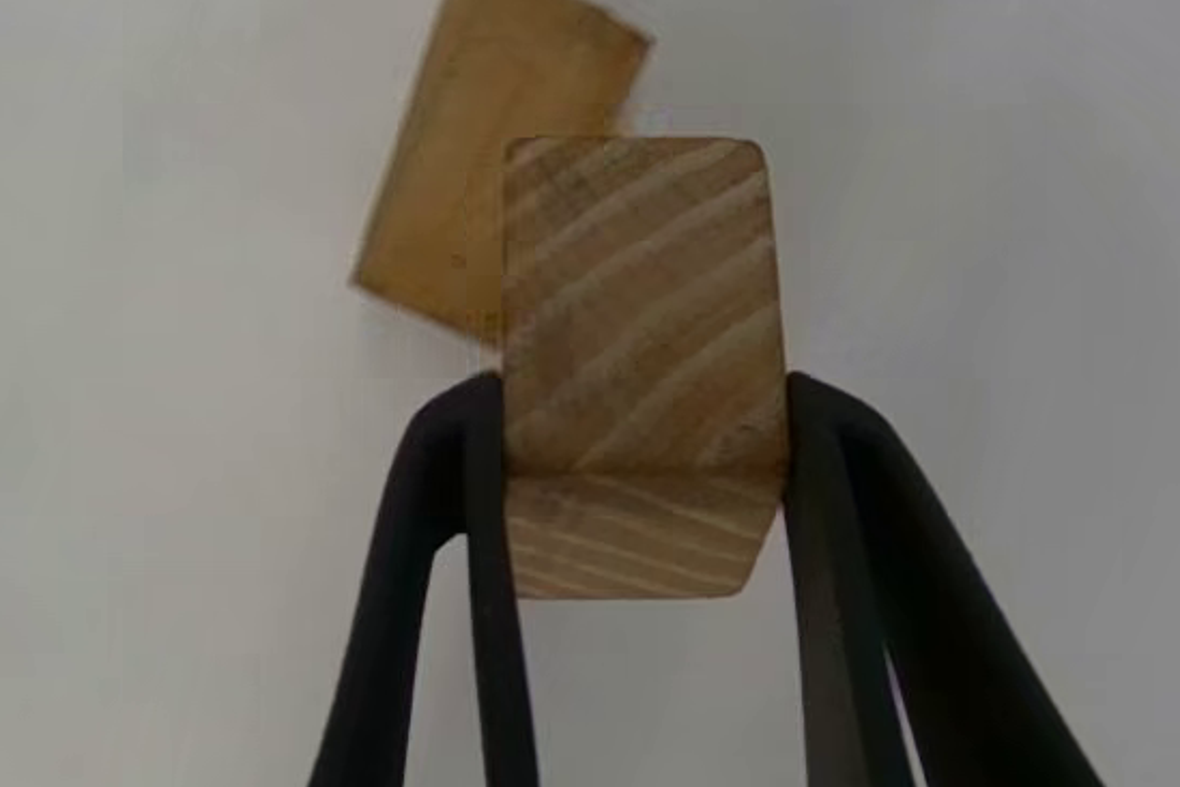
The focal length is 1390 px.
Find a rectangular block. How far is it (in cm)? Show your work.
Position in the image: (639, 338)
Endpoints: (499, 370), (785, 364)
Size in the image = √((785 − 499)² + (370 − 364)²) = 286 px
Real size ≈ 2.5 cm
Distance = focal length × real size ÷ size in the image = 1390 × 2.5 ÷ 286 = 12.2 cm
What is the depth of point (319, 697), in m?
0.308
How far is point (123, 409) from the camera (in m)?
0.286
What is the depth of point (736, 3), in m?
0.268
